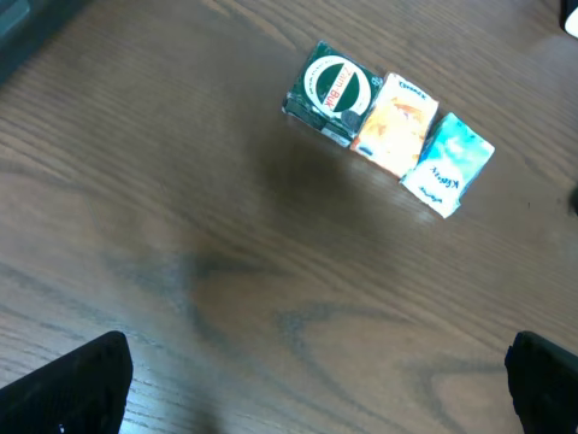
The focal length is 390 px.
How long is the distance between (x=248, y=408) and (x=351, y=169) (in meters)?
0.190

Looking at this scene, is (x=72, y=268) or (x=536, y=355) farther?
(x=72, y=268)

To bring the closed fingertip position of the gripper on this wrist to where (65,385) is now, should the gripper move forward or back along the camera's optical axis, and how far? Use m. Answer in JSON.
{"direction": "back", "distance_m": 0.018}

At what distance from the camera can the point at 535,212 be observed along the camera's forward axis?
350 millimetres

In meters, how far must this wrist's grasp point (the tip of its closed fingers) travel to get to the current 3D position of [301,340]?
0.188

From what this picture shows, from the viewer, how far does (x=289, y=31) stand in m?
0.335

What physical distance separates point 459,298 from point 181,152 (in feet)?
0.806

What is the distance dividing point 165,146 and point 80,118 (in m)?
0.059

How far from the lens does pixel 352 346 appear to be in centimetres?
28.2

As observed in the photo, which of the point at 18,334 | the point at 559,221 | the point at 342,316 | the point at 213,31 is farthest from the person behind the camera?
the point at 559,221

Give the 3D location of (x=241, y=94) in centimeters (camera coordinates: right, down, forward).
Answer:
(-3.7, -9.6, 31.0)

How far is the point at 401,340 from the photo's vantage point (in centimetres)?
29.1

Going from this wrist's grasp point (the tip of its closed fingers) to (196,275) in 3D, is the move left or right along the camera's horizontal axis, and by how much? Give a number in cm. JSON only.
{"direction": "left", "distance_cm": 6.8}

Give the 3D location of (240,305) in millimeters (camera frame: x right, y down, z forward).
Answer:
(-33, 61, 272)

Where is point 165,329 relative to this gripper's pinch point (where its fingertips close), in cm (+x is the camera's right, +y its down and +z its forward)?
(-8.5, 3.9, 16.3)

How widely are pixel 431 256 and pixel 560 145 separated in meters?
0.201

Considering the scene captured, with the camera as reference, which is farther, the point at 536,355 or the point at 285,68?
the point at 285,68

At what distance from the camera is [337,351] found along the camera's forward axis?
279 mm

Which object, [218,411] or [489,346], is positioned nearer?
[218,411]

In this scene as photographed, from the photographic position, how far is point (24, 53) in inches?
10.84

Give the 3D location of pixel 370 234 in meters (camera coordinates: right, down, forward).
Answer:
(0.065, 0.014, 0.307)

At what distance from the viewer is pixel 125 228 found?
26.8 cm

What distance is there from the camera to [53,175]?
266 mm

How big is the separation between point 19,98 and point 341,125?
22.2cm

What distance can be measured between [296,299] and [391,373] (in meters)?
0.090

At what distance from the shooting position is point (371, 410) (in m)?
0.274

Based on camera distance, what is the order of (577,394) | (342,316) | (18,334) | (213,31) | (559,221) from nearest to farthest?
(577,394) → (18,334) → (342,316) → (213,31) → (559,221)
